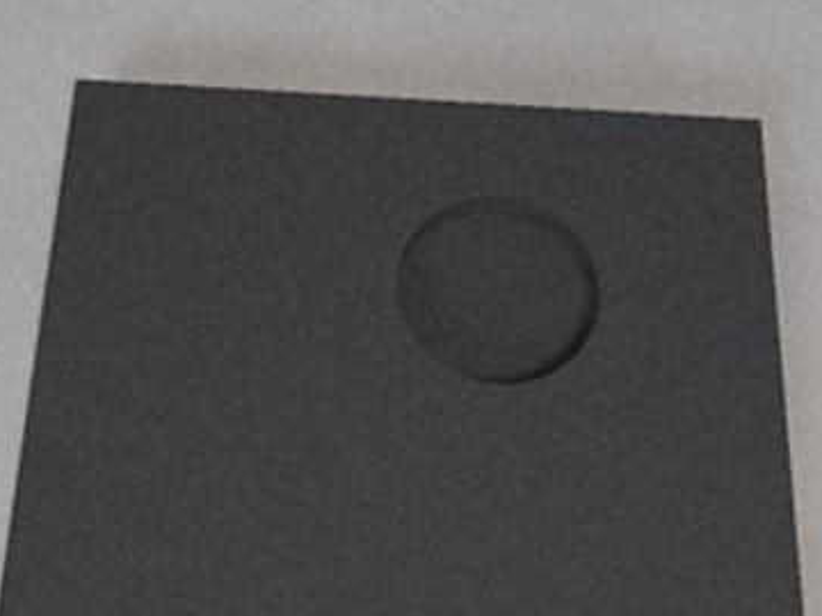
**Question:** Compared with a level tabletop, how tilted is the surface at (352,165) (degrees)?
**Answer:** 0

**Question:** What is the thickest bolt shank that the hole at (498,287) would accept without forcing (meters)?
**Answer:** 0.051

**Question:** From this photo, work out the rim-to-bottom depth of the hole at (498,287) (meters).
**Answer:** 0.010

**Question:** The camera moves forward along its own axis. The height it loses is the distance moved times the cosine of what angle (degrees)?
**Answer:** 23

